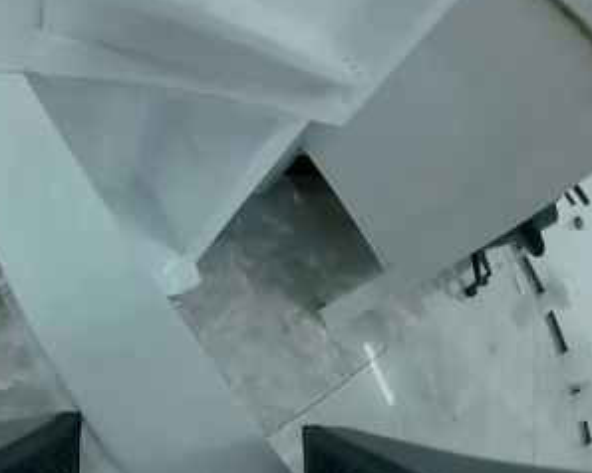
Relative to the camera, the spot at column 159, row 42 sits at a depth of 5.0 in.
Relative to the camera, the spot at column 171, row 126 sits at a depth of 16.6 in.
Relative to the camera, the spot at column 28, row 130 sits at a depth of 3.2 in.
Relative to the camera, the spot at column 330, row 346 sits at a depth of 27.8 in.
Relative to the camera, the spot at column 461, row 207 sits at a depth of 21.8 in.
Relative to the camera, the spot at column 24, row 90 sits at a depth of 4.1 in.
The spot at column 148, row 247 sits 17.7 in from the camera.
